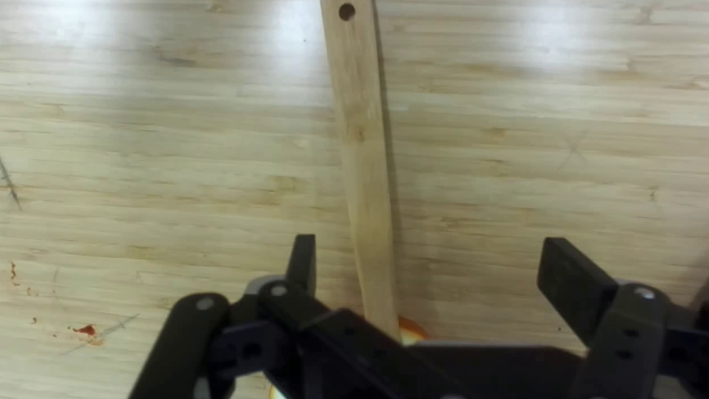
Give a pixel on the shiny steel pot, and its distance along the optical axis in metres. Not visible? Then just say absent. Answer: absent
Compared with the spot at pixel <454, 365>, is the spot at pixel <400, 273> closer to the camera? Answer: nope
Where in the image do you see a wooden spatula, and how far from the camera (in metres)? Not visible? Then just say absent. Answer: <364, 159>, 0.201 metres
